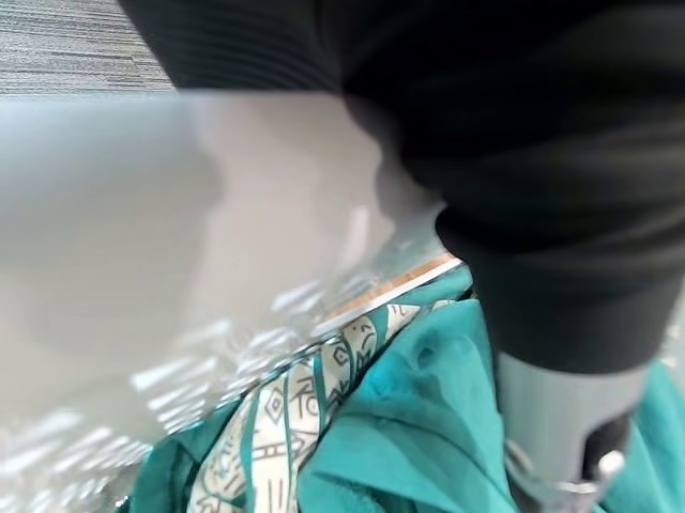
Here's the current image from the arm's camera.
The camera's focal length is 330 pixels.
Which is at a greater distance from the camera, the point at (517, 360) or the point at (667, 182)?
point at (517, 360)
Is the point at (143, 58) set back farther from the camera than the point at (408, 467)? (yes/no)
yes
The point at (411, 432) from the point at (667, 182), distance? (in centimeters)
10.2
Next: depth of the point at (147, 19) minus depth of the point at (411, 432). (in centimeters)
-5.0
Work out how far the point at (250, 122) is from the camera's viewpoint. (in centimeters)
4.0
